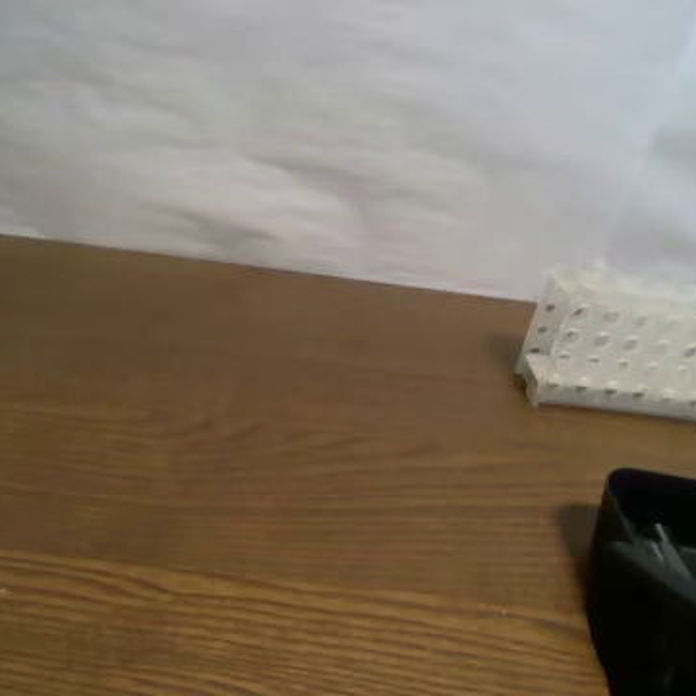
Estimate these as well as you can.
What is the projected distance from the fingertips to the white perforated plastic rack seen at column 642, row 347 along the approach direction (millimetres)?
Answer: 350
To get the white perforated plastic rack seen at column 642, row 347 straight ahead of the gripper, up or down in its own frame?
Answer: down
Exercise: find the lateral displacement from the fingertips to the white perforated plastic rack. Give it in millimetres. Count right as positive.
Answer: 241
